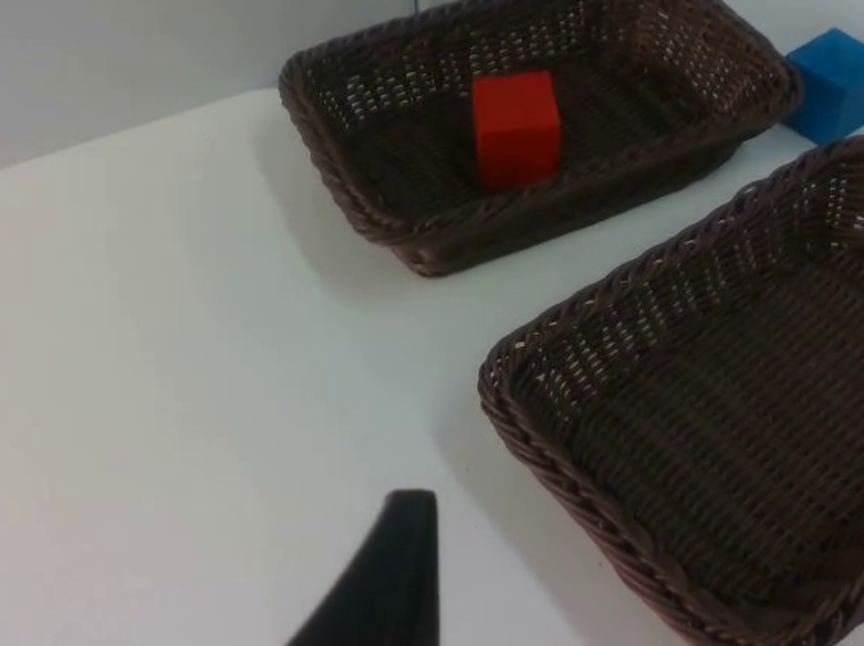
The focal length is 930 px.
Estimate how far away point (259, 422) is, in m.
0.52
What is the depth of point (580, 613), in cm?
44.0
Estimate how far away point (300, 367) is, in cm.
53.7
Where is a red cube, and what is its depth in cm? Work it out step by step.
Location: (514, 127)
Edge pixels: (475, 135), (560, 125)
Span in pixels = √((560 - 475)² + (135 - 125)²) = 86 px
True span ≈ 5.1 cm
Distance from the camera = focal length × true span / span in pixels = 930 × 5.1 / 86 = 55.2 cm
